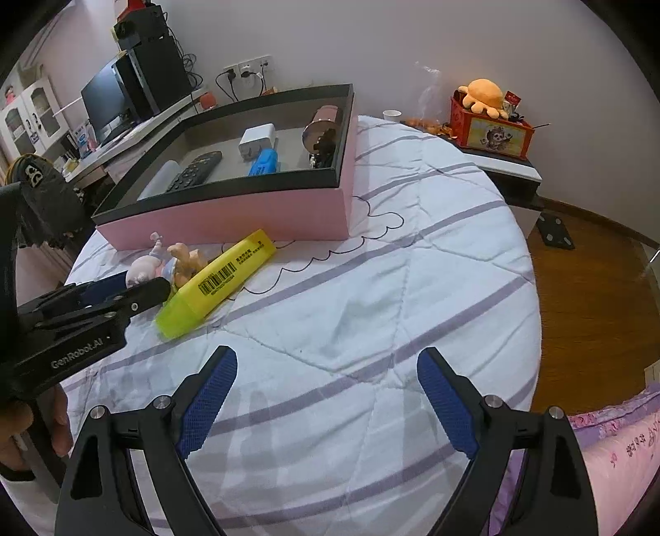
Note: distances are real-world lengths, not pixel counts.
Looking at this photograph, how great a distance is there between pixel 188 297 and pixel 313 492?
0.140m

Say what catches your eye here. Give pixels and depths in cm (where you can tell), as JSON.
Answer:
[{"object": "box", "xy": [231, 219], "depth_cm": 17.7}, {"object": "highlighter", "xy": [219, 280], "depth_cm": 16.2}, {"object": "orange plush", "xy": [483, 93], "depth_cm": 58.8}, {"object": "pig", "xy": [144, 268], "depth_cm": 16.1}, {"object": "monitor", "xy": [107, 107]}]

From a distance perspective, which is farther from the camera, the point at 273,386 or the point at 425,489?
the point at 273,386

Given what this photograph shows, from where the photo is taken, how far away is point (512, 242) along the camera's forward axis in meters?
0.156

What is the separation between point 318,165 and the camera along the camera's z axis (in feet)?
0.705

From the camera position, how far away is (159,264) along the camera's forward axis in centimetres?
17.6

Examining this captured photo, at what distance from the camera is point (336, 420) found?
0.371 ft

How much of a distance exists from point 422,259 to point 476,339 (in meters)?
0.063

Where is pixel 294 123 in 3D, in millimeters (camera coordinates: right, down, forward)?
(-44, -222, 305)

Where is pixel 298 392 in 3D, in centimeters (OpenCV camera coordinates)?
(-1.4, 5.8, 12.5)

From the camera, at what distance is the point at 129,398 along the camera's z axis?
5.16 inches

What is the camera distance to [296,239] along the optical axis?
18.7 centimetres

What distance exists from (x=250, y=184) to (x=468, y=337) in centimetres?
16.1

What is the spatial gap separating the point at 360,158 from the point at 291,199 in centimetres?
12.4

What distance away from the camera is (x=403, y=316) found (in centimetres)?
13.9

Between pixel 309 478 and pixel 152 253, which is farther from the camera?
pixel 152 253

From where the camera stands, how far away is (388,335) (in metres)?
0.135

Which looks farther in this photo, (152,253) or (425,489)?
(152,253)
